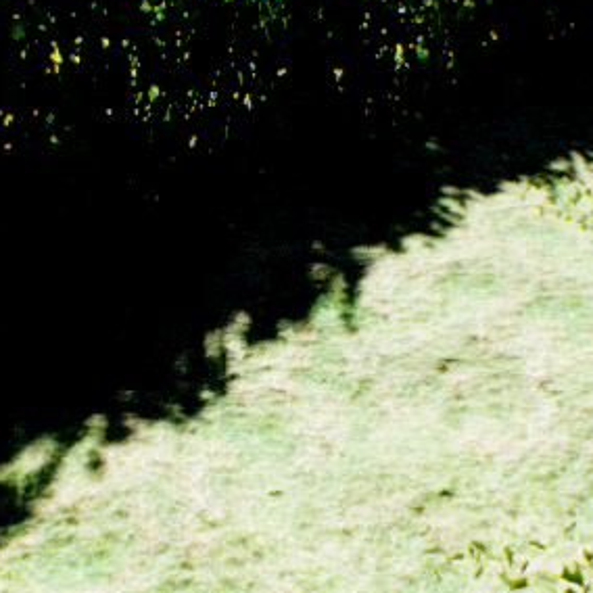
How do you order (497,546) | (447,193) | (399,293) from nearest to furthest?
(497,546) < (399,293) < (447,193)

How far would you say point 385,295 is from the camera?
571 cm

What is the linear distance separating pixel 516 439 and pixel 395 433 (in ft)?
2.66

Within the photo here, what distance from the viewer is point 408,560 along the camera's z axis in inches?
145

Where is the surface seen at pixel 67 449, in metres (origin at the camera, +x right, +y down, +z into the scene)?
(-1.41, 0.96, 3.90)

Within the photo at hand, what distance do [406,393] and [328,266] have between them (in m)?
1.45

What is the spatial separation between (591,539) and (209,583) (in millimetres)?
2254

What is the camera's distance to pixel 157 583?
10.6 feet

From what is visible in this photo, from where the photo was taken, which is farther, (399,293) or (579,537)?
(399,293)

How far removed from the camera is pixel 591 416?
481 cm

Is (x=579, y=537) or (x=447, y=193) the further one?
(x=447, y=193)

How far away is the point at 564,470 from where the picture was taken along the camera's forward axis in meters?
4.41

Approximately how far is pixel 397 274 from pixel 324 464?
7.23ft

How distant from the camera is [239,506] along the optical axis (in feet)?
12.4

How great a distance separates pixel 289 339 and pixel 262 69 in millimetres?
2826

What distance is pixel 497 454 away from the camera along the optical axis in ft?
14.8

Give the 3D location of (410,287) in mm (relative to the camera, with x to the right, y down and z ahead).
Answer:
(928, -35, 5804)

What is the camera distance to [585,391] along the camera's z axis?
5.01m

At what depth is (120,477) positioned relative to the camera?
12.4 feet

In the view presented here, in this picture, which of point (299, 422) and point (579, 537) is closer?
point (579, 537)

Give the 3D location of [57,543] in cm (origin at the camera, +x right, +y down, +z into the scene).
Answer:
(-131, 136, 341)

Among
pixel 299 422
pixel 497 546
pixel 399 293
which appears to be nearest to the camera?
pixel 497 546

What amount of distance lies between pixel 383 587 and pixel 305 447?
1.09m
